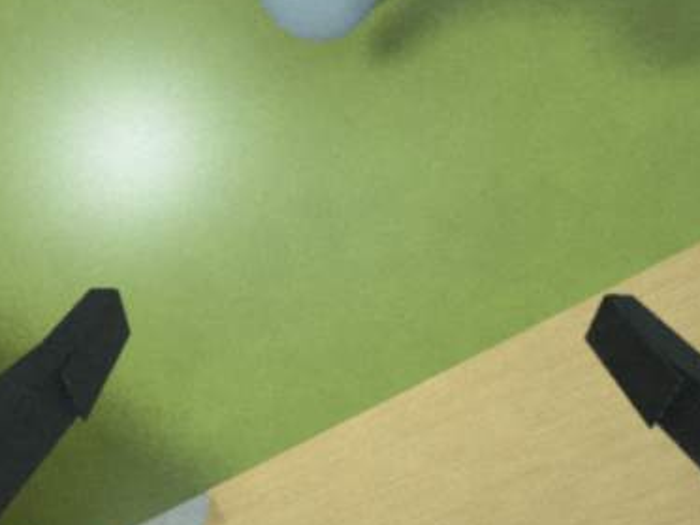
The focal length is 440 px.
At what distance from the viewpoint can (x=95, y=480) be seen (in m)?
0.320

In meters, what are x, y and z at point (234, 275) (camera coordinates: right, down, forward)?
(-0.061, 0.006, 0.225)

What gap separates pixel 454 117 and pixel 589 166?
2.58 inches

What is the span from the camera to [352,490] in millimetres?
1525

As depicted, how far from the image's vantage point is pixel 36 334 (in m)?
0.243

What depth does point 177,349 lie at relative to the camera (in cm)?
25.2

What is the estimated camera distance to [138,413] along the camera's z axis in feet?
0.920

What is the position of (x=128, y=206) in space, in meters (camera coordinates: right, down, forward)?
(-0.107, -0.028, 0.202)

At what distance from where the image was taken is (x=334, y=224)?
0.211 m

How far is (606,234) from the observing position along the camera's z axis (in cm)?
21.9

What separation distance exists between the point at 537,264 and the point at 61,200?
236 mm

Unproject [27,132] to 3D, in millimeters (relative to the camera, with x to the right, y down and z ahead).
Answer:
(-144, -58, 181)

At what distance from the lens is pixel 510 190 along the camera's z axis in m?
0.205

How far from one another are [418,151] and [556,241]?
0.275 feet

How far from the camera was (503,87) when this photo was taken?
181 mm
